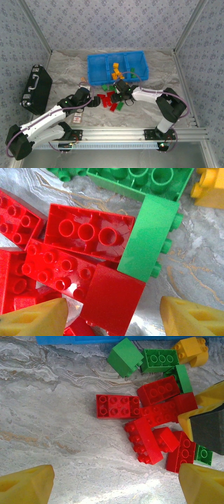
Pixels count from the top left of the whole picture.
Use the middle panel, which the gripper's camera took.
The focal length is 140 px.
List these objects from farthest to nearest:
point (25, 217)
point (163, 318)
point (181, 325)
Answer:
point (25, 217), point (163, 318), point (181, 325)

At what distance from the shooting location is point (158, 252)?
0.250ft

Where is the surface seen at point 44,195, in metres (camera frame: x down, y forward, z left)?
(-0.053, 0.128, 0.065)

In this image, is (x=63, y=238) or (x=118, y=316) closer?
(x=118, y=316)

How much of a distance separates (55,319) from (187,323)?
6.8 cm

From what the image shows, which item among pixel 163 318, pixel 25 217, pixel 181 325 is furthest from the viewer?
pixel 25 217

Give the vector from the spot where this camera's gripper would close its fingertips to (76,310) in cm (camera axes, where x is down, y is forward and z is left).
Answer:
(1.8, 3.1, 3.4)

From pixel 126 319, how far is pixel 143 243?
4.7cm

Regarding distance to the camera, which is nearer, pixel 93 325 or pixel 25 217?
pixel 93 325

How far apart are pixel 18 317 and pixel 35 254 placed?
5.3 centimetres

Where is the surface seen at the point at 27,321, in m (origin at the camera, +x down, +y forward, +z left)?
(0.037, 0.072, 0.045)

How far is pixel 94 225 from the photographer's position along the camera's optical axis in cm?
10.1

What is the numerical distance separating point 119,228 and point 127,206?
2.2 centimetres

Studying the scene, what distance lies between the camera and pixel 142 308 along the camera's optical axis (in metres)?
0.111

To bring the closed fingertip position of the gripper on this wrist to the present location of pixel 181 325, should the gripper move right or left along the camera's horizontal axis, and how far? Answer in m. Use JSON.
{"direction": "right", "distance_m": 0.033}

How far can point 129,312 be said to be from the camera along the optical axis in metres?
0.081

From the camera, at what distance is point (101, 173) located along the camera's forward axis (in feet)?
0.335

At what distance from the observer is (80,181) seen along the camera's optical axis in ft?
0.391

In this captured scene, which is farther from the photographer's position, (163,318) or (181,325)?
(163,318)

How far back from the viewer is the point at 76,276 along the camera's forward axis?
102mm

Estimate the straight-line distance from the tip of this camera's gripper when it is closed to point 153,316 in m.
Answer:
0.040

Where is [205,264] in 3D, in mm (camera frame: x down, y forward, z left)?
(9, 99, -69)

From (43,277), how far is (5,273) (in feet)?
0.087

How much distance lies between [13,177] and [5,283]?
105mm

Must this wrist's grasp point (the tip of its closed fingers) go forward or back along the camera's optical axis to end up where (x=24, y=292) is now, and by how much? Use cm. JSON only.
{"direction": "forward", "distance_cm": 2.1}

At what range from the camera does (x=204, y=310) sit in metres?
0.070

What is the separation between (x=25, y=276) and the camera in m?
0.118
